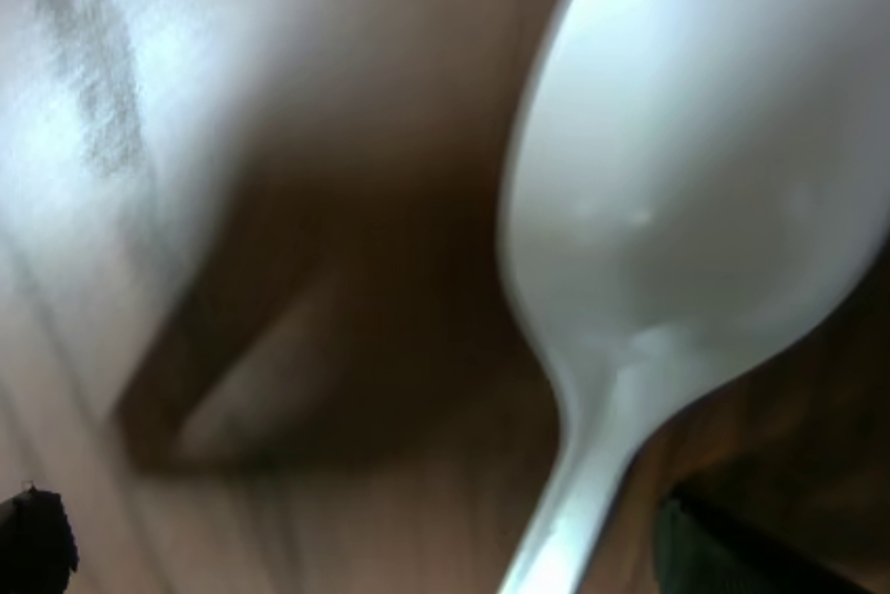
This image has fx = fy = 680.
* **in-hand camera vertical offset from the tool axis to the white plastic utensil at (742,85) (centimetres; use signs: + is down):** -6.2
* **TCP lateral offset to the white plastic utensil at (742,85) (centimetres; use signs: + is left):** -3.7
